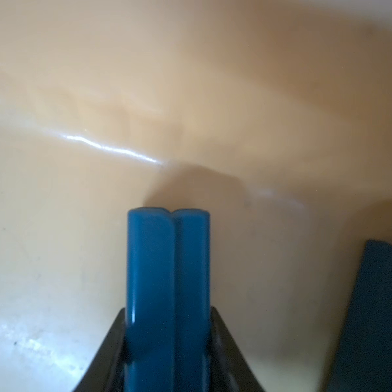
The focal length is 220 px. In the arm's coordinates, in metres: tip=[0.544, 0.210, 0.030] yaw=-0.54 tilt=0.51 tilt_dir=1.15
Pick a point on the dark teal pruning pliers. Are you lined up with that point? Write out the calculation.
Dark teal pruning pliers: pixel (168, 257)
Spot straight below the gripper: (170, 320)
Offset right in the image ≈ 0.000 m
Offset up in the image ≈ 0.031 m
Image right, in the arm's axes = (cos(yaw), sin(yaw)) = (cos(-0.54), sin(-0.54)) = (0.858, -0.514)
Image up, in the arm's axes = (-sin(yaw), cos(yaw)) = (0.514, 0.858)
Move = offset right × image right + offset up × image up = 0.000 × (0.858, -0.514) + 0.031 × (0.514, 0.858) = (0.016, 0.027) m
Target = tip + move = (0.544, 0.210) + (0.016, 0.027) = (0.560, 0.237) m
Length of the move = √(0.016² + 0.027²) = 0.031 m
Lined up (within 0.02 m)? 0.031 ≥ 0.02, so no
